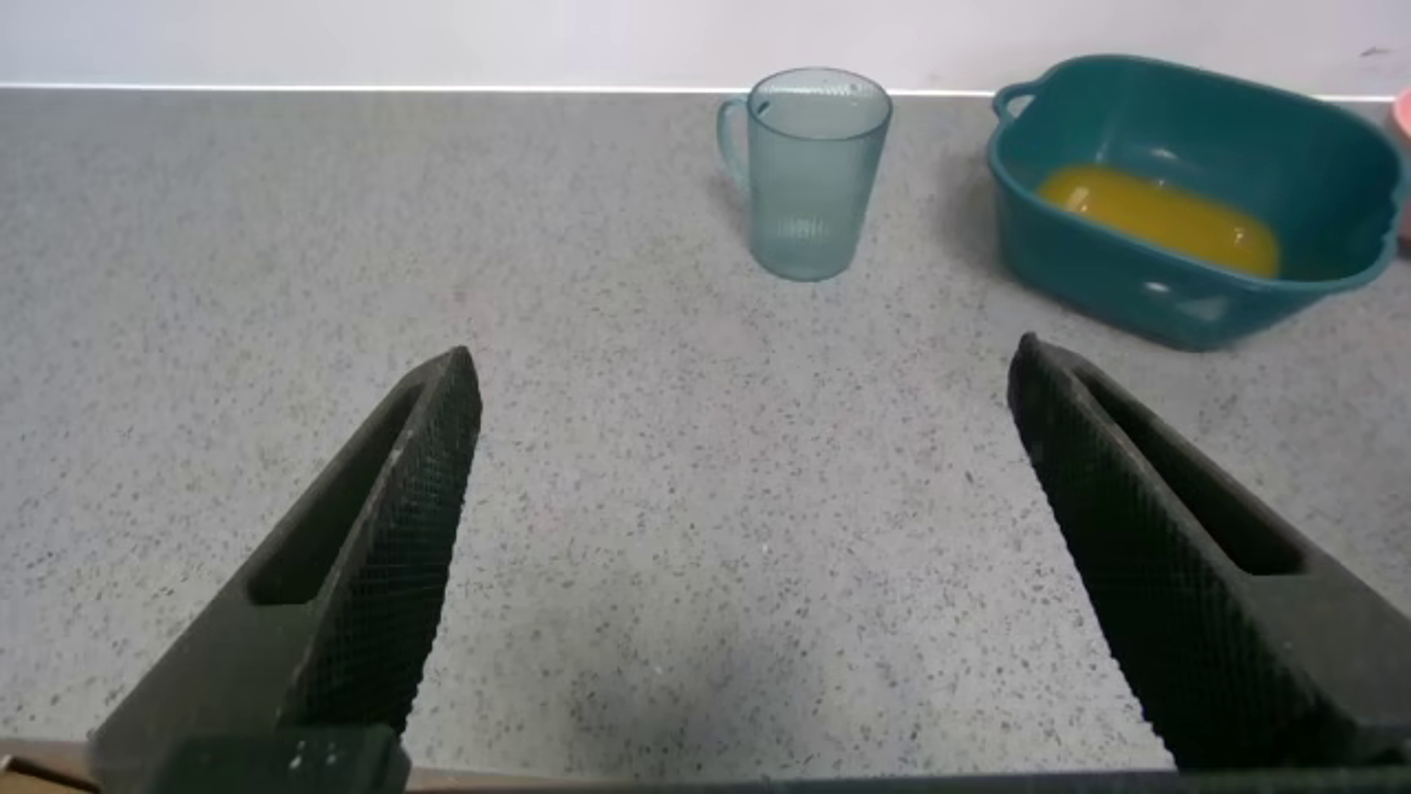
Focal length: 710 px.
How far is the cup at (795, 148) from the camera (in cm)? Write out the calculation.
Physical span ≈ 12.5 cm
Edges: (764, 268), (816, 70)
Span in pixels = √((816 − 764)² + (268 − 70)²) = 205 px
Distance = focal length × physical span / span in pixels = 710 × 12.5 / 205 = 43.3 cm
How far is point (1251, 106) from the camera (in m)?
0.46
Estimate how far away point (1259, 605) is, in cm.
7.2
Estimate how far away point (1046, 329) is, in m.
0.44
